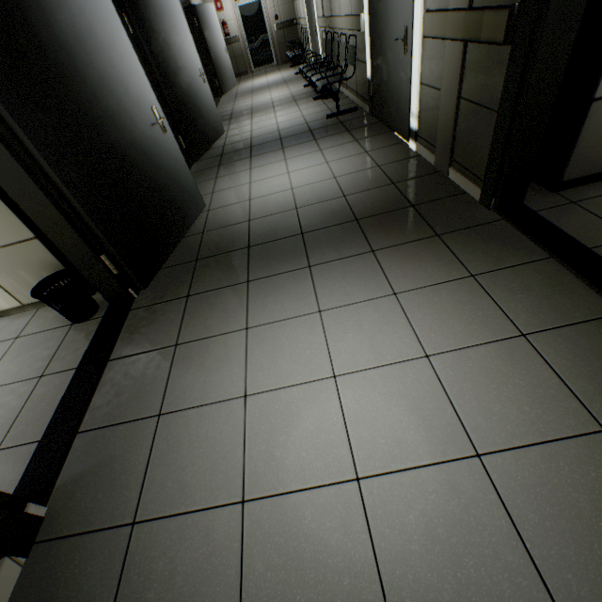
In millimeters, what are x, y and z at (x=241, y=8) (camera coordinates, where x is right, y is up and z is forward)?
(-2124, 10385, 10703)

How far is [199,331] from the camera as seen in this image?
210 centimetres

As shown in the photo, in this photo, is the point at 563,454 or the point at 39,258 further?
the point at 39,258

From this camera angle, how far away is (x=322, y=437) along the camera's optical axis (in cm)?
141

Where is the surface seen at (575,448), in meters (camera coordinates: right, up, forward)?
(1.07, -0.58, 1.18)

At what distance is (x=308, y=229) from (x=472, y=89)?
161 centimetres

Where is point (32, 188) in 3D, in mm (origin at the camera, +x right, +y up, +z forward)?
(-1651, 691, 1851)

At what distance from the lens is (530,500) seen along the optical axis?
110 cm

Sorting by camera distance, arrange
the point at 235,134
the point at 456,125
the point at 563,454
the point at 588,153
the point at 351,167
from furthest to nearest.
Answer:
the point at 235,134 > the point at 351,167 > the point at 456,125 > the point at 588,153 > the point at 563,454

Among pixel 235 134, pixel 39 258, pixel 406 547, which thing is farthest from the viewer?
pixel 235 134

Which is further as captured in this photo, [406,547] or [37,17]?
[37,17]

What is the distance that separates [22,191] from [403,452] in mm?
2594

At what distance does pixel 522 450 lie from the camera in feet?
3.97

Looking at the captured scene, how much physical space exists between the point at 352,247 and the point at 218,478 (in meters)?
1.79

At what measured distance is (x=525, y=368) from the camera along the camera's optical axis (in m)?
1.44

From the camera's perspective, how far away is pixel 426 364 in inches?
61.4

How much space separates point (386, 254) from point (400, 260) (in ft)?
0.41

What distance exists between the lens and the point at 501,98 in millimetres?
1962

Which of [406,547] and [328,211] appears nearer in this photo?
[406,547]

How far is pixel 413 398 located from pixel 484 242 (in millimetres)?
1345

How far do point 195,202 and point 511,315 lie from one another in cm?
308

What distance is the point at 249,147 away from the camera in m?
4.94

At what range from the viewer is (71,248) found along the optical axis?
7.05ft
